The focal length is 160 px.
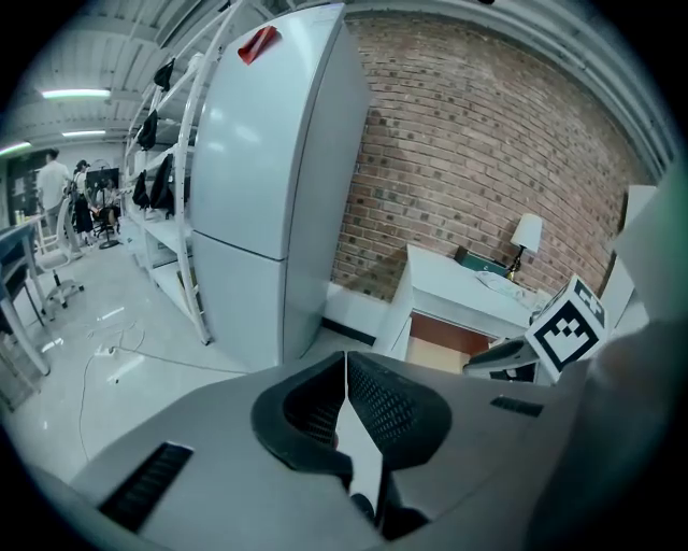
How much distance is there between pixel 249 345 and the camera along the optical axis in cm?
66.7

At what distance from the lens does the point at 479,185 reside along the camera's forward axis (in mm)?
715

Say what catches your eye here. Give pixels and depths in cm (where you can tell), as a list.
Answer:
- red tag (257, 43)
- refrigerator (273, 184): 37.4 cm

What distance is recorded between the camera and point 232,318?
636 millimetres

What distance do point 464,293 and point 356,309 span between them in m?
0.872

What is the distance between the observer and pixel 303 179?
42.9cm

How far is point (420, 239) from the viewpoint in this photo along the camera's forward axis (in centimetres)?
92.0

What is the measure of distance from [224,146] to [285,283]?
516 millimetres

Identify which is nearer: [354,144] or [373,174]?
[354,144]

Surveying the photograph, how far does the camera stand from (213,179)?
42.6 centimetres

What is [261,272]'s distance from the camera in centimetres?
48.0

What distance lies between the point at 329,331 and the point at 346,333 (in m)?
0.138

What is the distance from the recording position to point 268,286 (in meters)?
0.491

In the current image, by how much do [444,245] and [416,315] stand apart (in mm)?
632

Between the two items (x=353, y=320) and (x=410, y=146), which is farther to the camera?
(x=353, y=320)

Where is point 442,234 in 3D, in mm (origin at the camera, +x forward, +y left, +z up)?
(872, -562, 237)

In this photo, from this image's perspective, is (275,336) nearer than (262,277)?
No

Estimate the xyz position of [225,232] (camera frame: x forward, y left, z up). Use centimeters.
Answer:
(47.8, 42.7, 14.3)
